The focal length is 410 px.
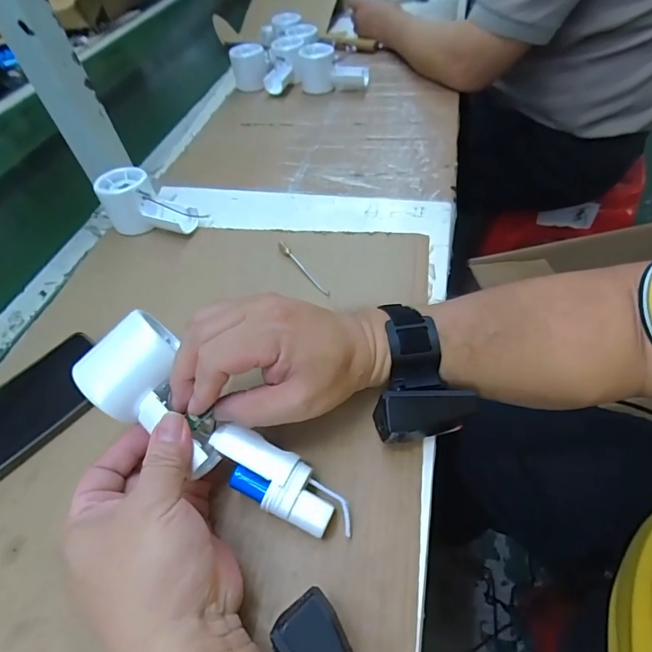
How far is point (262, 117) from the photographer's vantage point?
0.647 m

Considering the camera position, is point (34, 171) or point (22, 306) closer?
point (22, 306)

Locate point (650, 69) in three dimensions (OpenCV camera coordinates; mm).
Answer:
(476, -376, 607)

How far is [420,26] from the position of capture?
2.193ft

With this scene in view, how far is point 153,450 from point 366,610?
0.508 ft

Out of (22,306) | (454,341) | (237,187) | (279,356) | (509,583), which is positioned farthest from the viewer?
(509,583)

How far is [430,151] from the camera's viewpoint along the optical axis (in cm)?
55.0

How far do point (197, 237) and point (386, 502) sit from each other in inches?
13.74

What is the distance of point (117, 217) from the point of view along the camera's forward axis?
0.478 metres

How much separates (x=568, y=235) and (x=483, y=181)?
26.3 cm

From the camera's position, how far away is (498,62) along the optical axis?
1.994 feet

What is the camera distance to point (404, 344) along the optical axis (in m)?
0.285

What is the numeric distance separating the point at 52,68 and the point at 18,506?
1.375 feet

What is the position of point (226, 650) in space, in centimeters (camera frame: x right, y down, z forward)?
(-4.6, 15.1, 19.3)

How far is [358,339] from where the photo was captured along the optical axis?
0.921ft

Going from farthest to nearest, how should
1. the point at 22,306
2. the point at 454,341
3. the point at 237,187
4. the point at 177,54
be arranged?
1. the point at 177,54
2. the point at 237,187
3. the point at 22,306
4. the point at 454,341

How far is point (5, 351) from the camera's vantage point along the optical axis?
39.9 cm

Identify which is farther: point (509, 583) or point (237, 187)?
point (509, 583)

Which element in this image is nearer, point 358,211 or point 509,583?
point 358,211

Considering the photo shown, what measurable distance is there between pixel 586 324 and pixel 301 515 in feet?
0.773

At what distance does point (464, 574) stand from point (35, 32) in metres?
1.105

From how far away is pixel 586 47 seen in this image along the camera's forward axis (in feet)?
1.988

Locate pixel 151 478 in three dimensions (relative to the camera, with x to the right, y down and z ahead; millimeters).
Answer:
(-93, 82, 221)
